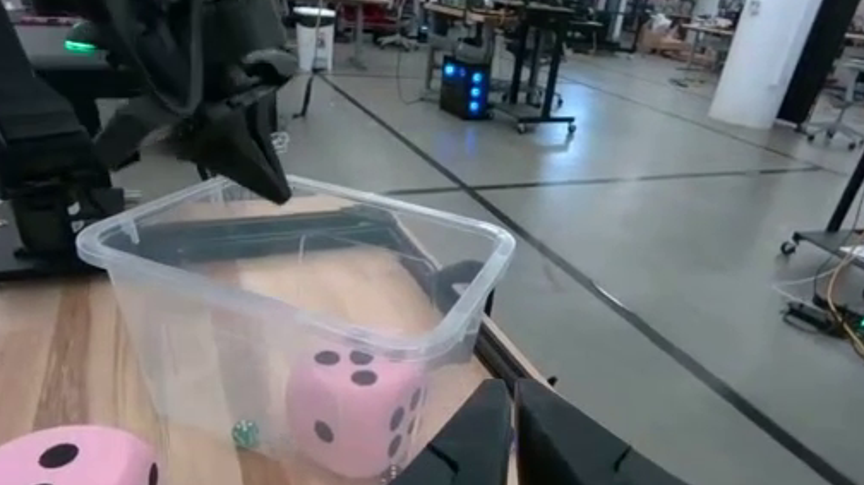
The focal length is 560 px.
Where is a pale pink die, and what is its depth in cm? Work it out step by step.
Pixel: (357, 391)
Opposite edges: (286, 398), (414, 426)
Apparent span = √((414 - 286)² + (426 - 398)²) = 131 px
Actual span ≈ 8.3 cm
Depth = focal length × actual span / apparent span = 560 × 8.3 / 131 = 35.5 cm
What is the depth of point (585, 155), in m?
4.307
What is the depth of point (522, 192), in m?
3.436
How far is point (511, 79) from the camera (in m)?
4.859
